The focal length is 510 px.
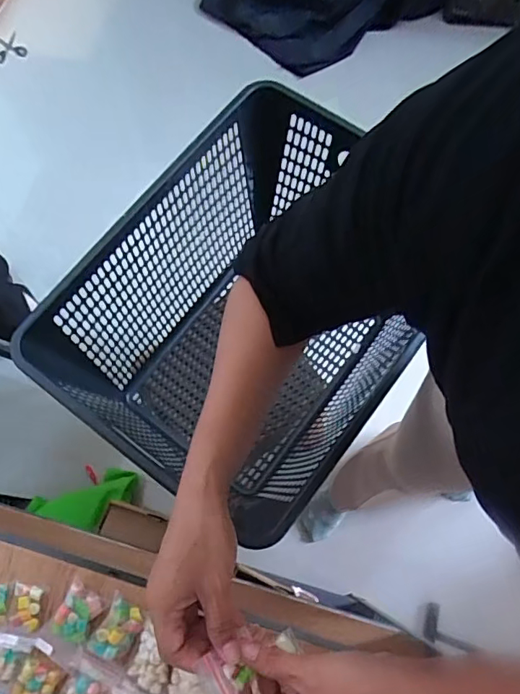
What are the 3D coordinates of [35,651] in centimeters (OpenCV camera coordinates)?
(-21.4, 28.9, 45.0)

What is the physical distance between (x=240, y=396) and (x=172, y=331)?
538 millimetres

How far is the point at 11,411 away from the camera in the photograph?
4.483 ft

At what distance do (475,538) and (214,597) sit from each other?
1077 millimetres

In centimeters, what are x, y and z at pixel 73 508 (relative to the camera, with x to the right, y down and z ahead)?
(-42.6, 36.6, 110.6)

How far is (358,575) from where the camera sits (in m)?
1.205

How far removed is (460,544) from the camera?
4.024 ft

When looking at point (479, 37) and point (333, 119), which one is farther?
point (479, 37)

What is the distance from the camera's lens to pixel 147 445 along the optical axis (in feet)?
2.714

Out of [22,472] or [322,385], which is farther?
[22,472]

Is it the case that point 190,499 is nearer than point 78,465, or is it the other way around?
point 190,499

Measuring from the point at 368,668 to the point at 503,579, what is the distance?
3.414 feet

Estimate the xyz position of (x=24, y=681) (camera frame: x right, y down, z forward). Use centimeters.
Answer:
(-22.1, 31.3, 44.0)

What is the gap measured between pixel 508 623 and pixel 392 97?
149.3 cm

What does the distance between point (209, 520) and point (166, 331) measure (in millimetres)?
594

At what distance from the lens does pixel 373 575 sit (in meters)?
1.207

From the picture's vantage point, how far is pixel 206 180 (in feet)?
2.556

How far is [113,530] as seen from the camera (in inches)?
39.58

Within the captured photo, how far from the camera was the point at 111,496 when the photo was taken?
3.696 ft

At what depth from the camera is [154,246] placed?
0.761 meters

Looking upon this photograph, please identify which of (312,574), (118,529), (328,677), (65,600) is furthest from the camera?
(312,574)

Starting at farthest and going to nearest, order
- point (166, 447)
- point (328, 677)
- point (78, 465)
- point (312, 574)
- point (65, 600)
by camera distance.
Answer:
point (78, 465), point (312, 574), point (166, 447), point (65, 600), point (328, 677)

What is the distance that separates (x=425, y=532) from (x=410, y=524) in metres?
0.040
